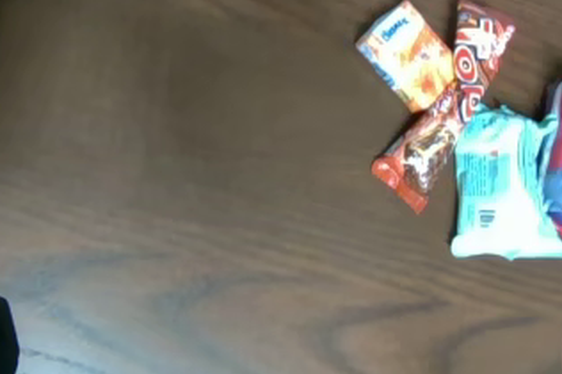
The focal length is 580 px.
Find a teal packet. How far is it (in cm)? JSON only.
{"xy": [505, 228], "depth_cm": 43.1}
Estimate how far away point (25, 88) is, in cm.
40.0
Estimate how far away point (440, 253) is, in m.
0.450
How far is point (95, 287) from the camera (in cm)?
38.7
